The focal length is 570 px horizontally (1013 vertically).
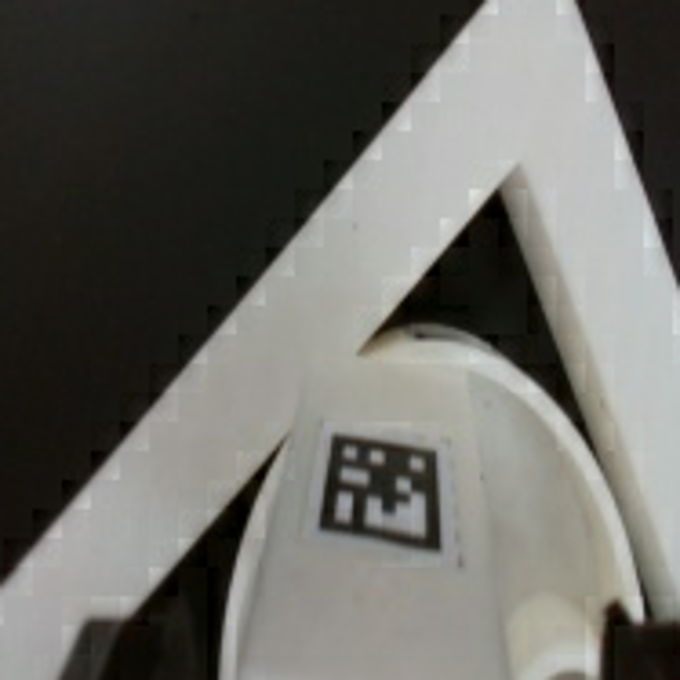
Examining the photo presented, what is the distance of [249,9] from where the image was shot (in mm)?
157

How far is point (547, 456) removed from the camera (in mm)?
149

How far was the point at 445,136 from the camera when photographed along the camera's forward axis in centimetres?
12.7

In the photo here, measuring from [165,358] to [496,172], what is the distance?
9.5 centimetres

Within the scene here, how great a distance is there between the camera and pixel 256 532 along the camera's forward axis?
13.4 cm

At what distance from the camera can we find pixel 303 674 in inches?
2.94

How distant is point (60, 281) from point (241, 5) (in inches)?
2.64

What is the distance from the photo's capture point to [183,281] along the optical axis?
162 millimetres

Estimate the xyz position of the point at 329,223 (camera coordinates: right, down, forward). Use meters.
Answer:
(-0.002, -0.015, 0.129)

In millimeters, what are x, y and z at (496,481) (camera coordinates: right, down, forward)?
(41, 21, 151)

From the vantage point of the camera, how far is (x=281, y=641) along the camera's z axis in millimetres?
78

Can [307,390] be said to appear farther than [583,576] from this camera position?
No

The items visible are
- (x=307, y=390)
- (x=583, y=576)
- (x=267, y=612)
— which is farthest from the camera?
(x=583, y=576)

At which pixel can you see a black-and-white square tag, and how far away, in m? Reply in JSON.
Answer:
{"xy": [383, 492], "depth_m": 0.099}

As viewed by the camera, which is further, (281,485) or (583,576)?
(583,576)

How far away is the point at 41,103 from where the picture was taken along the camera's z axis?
6.37 inches

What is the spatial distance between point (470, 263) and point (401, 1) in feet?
0.144

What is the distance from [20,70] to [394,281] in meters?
0.111
